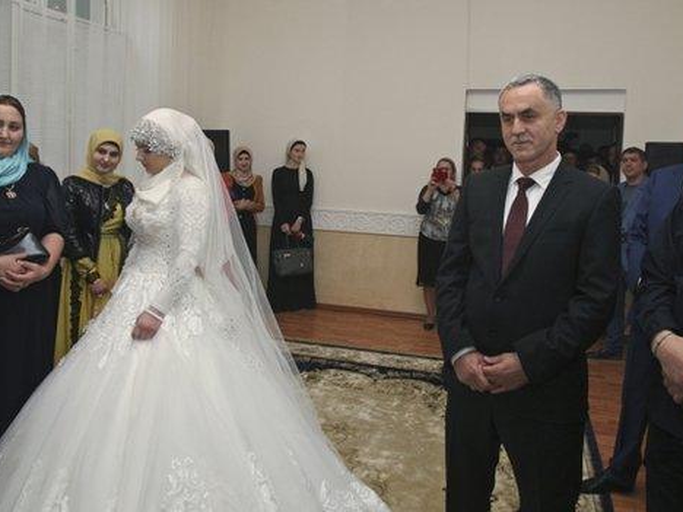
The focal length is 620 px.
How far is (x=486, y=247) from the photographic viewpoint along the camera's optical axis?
175 centimetres

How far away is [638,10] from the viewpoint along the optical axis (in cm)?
530

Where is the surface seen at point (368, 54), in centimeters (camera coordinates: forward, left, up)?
(619, -27, 201)

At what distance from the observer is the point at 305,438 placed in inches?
86.3

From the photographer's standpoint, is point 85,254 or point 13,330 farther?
point 85,254

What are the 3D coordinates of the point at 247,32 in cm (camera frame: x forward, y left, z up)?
(667, 99, 237)

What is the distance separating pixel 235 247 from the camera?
2.61m

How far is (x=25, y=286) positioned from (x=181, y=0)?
4.64 metres

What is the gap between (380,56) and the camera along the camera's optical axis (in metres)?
6.14

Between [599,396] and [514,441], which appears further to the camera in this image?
[599,396]

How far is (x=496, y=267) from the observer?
172 cm

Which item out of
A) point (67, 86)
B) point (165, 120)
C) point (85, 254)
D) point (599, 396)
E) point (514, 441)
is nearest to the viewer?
point (514, 441)

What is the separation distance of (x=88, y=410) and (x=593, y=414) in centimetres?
284

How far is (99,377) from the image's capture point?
6.96 ft

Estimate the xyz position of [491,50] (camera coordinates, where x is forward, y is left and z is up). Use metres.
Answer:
(5.77, -1.41, 1.94)

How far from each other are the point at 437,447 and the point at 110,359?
1.66m

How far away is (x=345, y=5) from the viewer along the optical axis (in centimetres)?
624

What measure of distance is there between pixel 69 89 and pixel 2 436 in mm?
3382

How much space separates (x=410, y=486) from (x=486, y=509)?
2.86ft

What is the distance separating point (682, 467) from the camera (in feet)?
4.66

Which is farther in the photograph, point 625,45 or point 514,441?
point 625,45

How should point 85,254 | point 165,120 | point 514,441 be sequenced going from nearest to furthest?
1. point 514,441
2. point 165,120
3. point 85,254

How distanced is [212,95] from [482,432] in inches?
228
